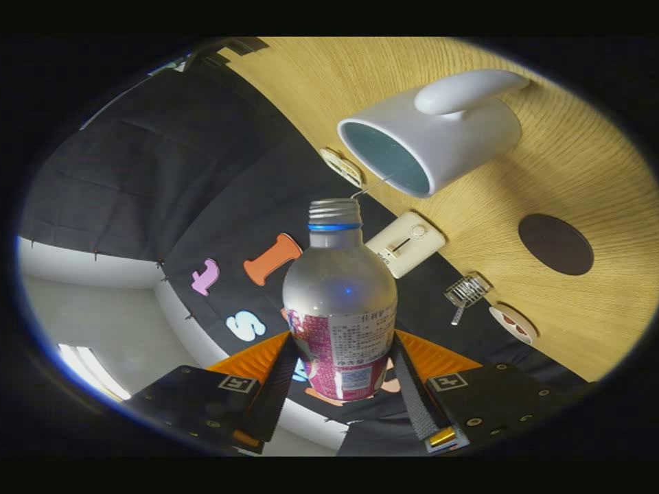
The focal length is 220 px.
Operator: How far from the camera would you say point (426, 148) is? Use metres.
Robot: I'd say 0.082 metres.
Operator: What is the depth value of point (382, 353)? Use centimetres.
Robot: It's roughly 11.4 centimetres from the lens.
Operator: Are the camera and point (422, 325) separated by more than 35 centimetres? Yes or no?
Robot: Yes
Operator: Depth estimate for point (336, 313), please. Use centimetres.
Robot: About 9.8 centimetres.
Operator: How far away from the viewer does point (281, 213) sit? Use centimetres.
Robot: Its depth is about 92.7 centimetres.
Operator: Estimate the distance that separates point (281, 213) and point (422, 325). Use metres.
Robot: roughly 0.805 metres
